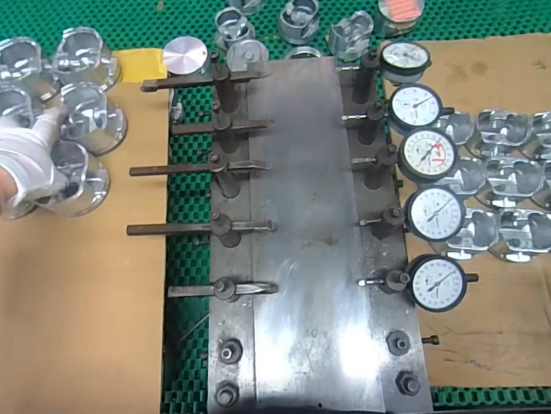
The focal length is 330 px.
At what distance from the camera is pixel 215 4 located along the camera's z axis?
68.9 centimetres

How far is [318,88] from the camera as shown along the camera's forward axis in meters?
0.427

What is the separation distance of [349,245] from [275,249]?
80mm

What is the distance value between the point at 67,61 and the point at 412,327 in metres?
0.544

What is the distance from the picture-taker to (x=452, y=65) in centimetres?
60.3

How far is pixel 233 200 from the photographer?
39.5 cm

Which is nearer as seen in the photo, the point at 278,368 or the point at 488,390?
the point at 278,368

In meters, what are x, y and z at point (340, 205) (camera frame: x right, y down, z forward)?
(0.074, -0.001, 0.373)

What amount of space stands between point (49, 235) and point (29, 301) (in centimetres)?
8.0

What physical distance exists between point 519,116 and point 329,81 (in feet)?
1.069

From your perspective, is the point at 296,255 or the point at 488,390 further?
the point at 488,390

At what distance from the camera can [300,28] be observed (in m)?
0.608

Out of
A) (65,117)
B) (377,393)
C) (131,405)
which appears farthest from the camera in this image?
(65,117)

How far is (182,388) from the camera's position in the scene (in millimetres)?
457

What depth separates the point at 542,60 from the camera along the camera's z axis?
610mm

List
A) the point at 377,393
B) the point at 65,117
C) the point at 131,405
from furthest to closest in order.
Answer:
1. the point at 65,117
2. the point at 131,405
3. the point at 377,393

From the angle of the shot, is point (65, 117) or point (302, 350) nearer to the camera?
point (302, 350)

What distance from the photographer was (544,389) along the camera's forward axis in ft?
1.466

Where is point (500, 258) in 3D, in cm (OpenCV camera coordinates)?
(33.3, 7.6, 48.7)

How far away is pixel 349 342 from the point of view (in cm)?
33.3

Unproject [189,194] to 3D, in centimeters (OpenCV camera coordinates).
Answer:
(-14.2, -2.1, 55.4)

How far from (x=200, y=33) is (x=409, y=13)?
40.2cm

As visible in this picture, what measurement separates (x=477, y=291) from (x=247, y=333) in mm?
345
